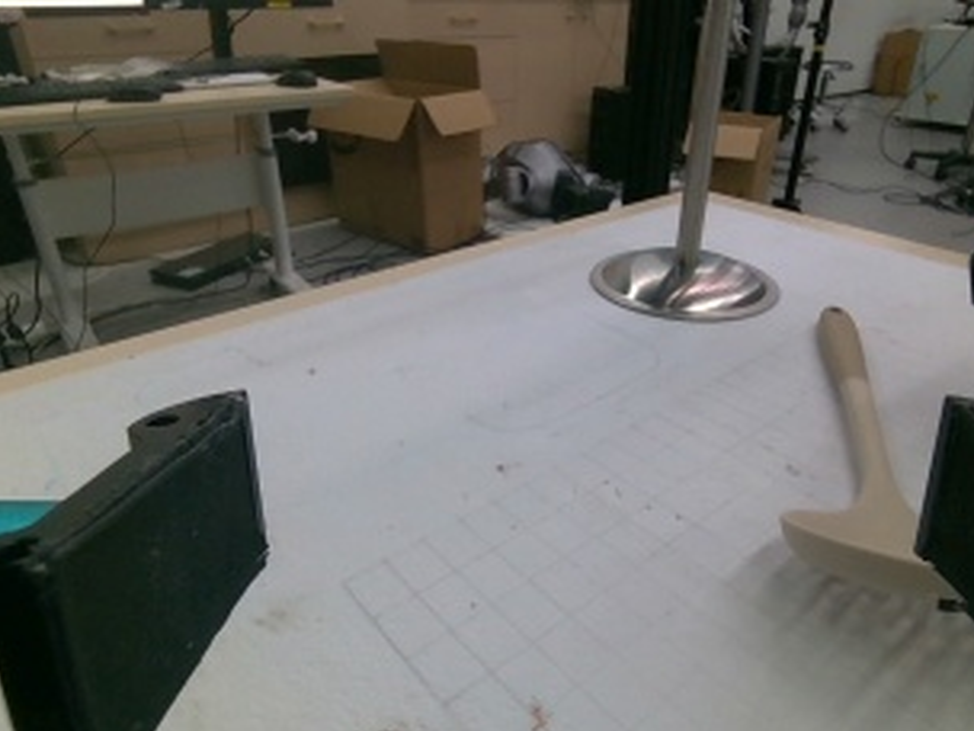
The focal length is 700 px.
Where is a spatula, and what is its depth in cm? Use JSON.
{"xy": [857, 540], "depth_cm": 24.2}
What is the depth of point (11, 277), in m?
2.10
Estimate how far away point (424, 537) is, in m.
0.30
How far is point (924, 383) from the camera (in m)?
0.43
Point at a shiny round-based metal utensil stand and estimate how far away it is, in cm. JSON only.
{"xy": [728, 293], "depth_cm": 52.7}
